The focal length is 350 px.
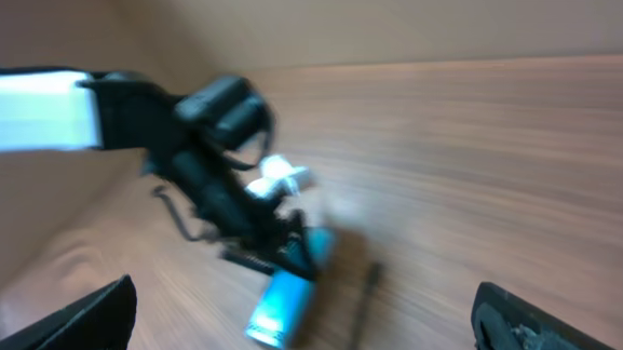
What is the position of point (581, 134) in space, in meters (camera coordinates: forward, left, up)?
(0.375, -0.289, 0.043)

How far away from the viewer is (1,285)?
2.480 ft

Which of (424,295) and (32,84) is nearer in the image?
(32,84)

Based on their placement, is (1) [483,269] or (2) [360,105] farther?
(2) [360,105]

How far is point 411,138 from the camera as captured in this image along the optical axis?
0.489 meters

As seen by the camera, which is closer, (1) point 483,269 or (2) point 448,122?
(1) point 483,269

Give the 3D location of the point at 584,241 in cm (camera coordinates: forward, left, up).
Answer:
(30.9, -23.9, -5.8)

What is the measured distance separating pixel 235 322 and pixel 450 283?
0.253m

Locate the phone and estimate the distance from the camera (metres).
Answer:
(286, 307), 0.362 metres

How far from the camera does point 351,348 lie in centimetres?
34.3

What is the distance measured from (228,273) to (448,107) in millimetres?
386

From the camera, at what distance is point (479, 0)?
1.543ft

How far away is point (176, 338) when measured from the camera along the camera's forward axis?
453 millimetres

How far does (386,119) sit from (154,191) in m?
0.503

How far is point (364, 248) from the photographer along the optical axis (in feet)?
1.342

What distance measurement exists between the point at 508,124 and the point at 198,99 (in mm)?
361

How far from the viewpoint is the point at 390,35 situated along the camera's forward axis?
603mm

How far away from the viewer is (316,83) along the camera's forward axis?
2.347 feet
